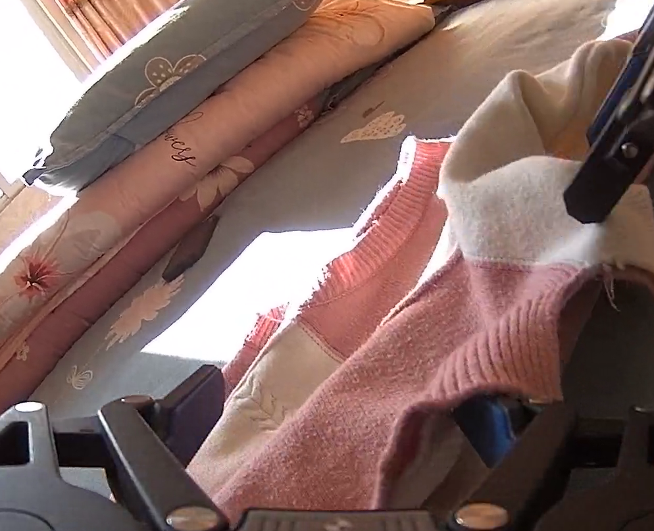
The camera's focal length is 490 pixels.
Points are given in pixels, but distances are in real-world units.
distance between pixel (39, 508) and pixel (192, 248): 68.0 cm
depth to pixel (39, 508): 5.7 cm
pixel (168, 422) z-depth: 10.8 cm
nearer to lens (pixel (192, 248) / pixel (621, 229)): pixel (621, 229)
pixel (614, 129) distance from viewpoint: 12.7 cm
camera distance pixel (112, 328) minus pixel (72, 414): 15.0 cm
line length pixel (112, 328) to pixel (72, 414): 17.3 cm
